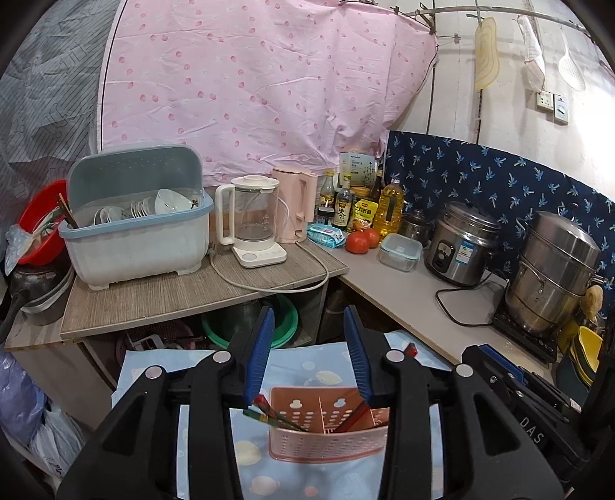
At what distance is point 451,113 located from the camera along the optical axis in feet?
2.880

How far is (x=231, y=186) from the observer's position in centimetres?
58.5

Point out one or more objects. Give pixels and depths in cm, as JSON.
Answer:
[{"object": "utensil holder", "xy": [327, 442], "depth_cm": 20.8}, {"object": "cloth", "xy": [296, 364], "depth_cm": 43.8}]

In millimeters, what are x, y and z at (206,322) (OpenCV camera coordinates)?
(-343, 243, 720)

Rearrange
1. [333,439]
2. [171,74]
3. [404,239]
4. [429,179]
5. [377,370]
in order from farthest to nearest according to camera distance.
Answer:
1. [429,179]
2. [404,239]
3. [171,74]
4. [333,439]
5. [377,370]

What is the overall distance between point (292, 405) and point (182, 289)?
0.385m

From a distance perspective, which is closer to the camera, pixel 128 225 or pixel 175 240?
pixel 128 225

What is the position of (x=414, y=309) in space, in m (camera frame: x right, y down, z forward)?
(0.294, 0.165, 0.590)

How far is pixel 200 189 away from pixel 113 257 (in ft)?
0.952

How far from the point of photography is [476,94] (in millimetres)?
731

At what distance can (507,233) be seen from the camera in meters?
0.723

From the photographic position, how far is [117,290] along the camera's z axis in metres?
0.435

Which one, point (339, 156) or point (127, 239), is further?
point (339, 156)

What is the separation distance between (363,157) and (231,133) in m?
0.697

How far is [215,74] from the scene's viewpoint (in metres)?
0.548

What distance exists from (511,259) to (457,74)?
939 millimetres

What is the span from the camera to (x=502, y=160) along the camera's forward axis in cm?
66.5

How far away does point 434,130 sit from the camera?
986 mm
